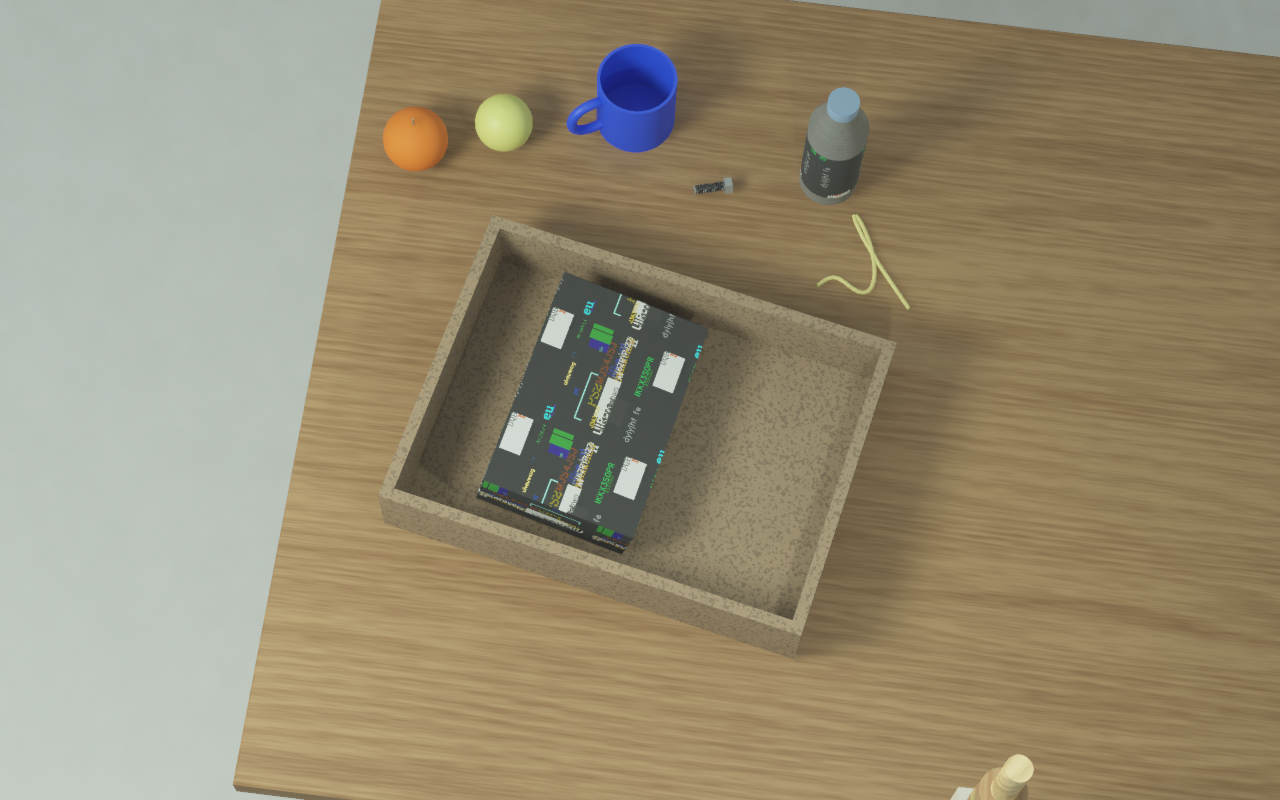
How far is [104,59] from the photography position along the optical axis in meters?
3.32

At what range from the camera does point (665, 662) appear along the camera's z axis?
2161 millimetres

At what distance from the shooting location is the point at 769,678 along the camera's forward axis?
2.16 m

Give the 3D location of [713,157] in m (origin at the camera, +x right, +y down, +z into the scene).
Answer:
(0.073, -0.241, 2.360)

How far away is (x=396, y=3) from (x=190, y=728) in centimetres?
102.5

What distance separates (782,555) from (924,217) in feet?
1.26

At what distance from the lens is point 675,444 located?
88.17 inches

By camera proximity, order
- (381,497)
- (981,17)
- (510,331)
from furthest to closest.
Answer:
(981,17)
(510,331)
(381,497)

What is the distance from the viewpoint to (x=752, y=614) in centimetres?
210.2

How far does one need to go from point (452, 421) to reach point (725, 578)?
29.9 cm

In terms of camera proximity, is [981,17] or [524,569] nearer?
[524,569]

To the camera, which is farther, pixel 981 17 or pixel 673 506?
pixel 981 17

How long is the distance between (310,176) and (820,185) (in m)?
1.14

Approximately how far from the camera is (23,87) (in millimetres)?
3299

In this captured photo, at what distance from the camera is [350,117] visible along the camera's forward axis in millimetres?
3292

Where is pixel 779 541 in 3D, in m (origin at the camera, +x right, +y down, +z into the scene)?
(0.130, 0.132, 2.205)

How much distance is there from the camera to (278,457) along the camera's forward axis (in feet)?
10.16

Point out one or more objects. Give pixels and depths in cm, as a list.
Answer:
- ball (503, 122): 231.0 cm
- mug (632, 99): 237.9 cm
